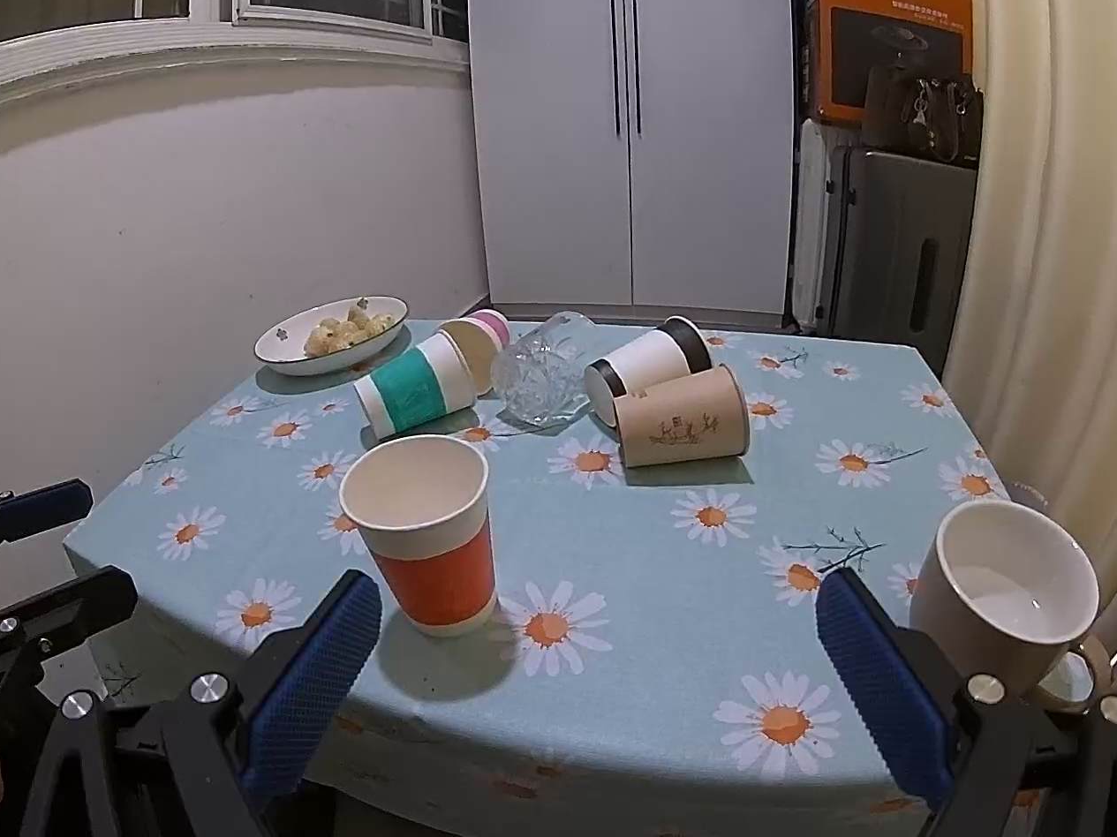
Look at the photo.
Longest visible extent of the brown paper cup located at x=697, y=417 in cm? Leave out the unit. 9
